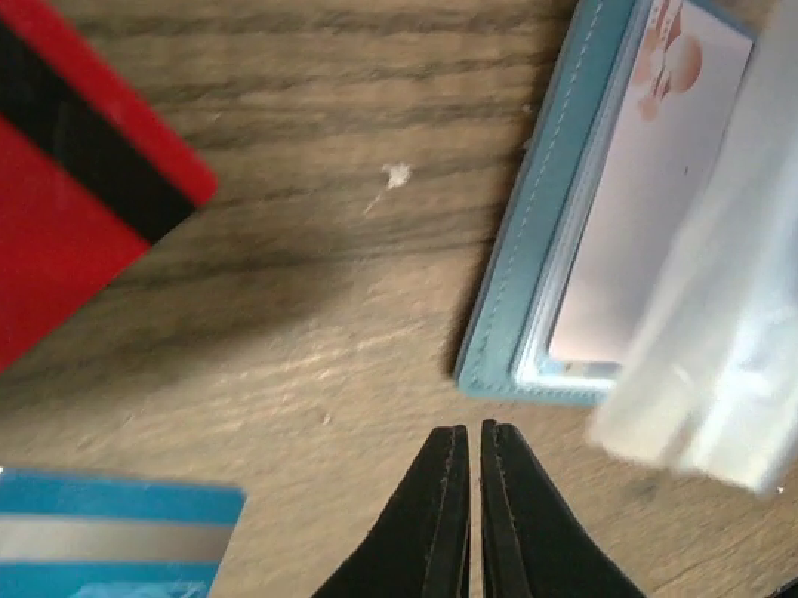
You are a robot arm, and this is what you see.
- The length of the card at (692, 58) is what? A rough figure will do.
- 8 centimeters
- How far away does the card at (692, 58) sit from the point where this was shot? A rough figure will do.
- 13 centimeters
